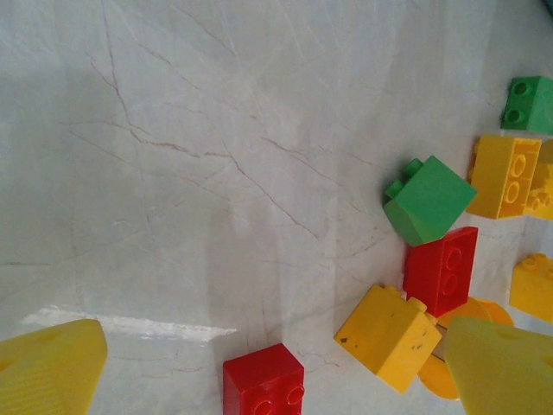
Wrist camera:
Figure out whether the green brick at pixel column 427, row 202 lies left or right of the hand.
right
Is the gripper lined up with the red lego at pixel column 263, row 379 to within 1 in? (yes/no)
no
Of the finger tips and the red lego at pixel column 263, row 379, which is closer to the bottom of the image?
the red lego at pixel column 263, row 379
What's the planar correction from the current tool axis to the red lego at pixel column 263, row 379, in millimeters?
left 4 mm, down 55 mm
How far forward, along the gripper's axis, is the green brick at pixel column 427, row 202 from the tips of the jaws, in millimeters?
79 mm
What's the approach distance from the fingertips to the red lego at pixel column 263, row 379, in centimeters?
2.9 cm
